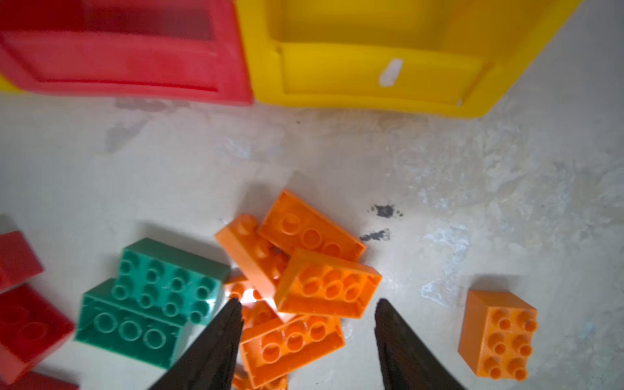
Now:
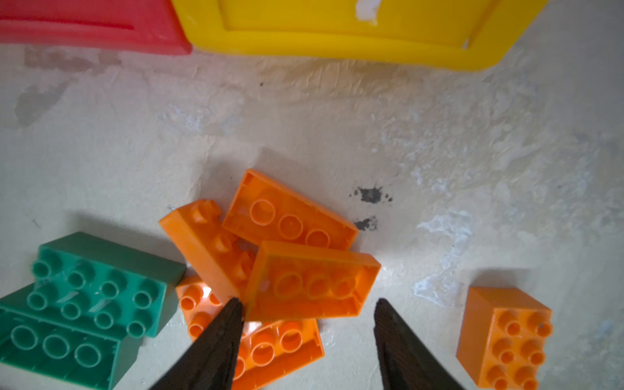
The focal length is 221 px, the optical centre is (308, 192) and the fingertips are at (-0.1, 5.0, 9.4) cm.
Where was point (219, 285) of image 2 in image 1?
[260, 283]
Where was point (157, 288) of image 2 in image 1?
[213, 285]
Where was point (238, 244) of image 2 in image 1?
[273, 249]
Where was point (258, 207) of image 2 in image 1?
[287, 219]
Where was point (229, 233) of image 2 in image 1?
[264, 240]
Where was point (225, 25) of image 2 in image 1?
[285, 89]
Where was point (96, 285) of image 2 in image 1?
[165, 281]
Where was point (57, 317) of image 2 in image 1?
[134, 305]
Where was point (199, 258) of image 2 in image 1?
[244, 262]
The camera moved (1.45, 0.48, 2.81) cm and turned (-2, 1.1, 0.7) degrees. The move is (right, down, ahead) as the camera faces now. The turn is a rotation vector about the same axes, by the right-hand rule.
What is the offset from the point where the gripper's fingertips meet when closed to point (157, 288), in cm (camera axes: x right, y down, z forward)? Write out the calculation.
In image 1: (213, 285)
Lens distortion: small
With the camera's turn undone = (213, 285) rotated by (2, -1.1, -0.7) degrees = (210, 278)
Parallax in x = 210 - 157 = 53 px
Pixels from centre = 210 - 308 = -98 px
Depth = (focal length * move right - pixels from centre * move ahead) / parallax = (221 * 1.45 - (-98) * 2.81) / 53 = (320.45 - (-275.38)) / 53 = 595.83 / 53 = 11.2 cm
Right of the camera ≈ -7.7 cm
Down from the camera ≈ 4.6 cm
From the fingertips = (right, down, depth) - fingertips = (-7.7, 4.6, 11.2) - (-0.1, 5.0, 9.4) = (-7.6, -0.4, 1.8) cm
Would closing now pinch that exact spot? no
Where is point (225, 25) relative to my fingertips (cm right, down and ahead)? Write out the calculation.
In image 1: (285, 89)
Lens distortion: small
With the camera's turn undone = (285, 89) rotated by (2, -1.1, -0.7) degrees = (279, 80)
Parallax in y = 80 - 25 = 55 px
Pixels from centre = 80 - 192 = -112 px
Depth = (focal length * move down - pixels from centre * move ahead) / parallax = (221 * 0.48 - (-112) * 2.81) / 55 = (106.08 - (-314.72)) / 55 = 420.8 / 55 = 7.7 cm
Right of the camera ≈ -2.9 cm
Down from the camera ≈ -5.4 cm
From the fingertips = (right, down, depth) - fingertips = (-2.9, -5.4, 7.7) - (-0.1, 5.0, 9.4) = (-2.8, -10.4, -1.7) cm
Would closing now pinch that exact spot? no
